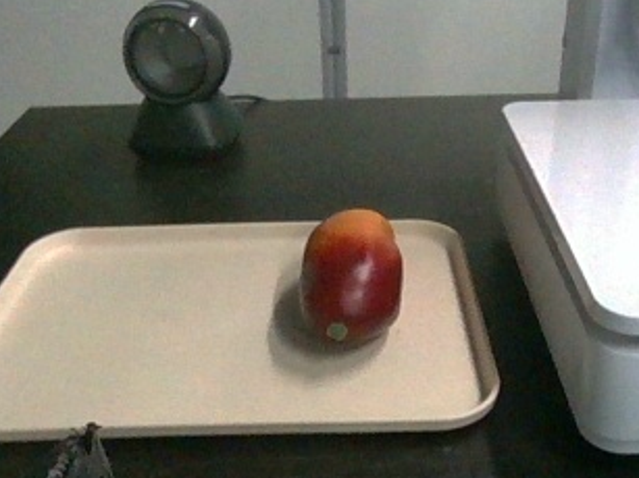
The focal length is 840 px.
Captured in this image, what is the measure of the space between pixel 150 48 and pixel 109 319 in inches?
11.76

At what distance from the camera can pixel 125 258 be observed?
0.59 meters

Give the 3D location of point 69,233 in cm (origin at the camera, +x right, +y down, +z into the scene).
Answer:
(-17.7, -0.3, 61.0)

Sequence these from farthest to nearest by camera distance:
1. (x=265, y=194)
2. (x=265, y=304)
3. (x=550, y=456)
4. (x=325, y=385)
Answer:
1. (x=265, y=194)
2. (x=265, y=304)
3. (x=325, y=385)
4. (x=550, y=456)

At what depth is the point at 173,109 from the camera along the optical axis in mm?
749

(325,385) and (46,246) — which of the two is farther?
(46,246)

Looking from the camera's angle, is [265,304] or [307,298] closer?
[307,298]

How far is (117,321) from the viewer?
521 mm

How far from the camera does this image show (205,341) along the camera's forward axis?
0.50 metres

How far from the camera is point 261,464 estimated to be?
40.7 centimetres

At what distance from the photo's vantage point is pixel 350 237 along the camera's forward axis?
482mm

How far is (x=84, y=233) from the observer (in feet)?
2.01

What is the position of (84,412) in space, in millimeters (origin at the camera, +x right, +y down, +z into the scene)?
(-123, 92, 445)

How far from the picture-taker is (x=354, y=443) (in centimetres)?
41.4

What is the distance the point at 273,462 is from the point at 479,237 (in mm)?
254

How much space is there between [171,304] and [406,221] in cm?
17.5

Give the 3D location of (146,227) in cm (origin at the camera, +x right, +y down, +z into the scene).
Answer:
(-12.4, -0.8, 61.4)

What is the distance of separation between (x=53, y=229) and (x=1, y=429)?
24.5cm

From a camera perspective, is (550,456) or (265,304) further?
(265,304)

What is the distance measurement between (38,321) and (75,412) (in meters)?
0.10

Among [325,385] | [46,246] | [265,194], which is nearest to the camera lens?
[325,385]

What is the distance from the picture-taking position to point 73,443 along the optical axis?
95mm

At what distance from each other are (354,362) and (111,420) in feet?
0.44
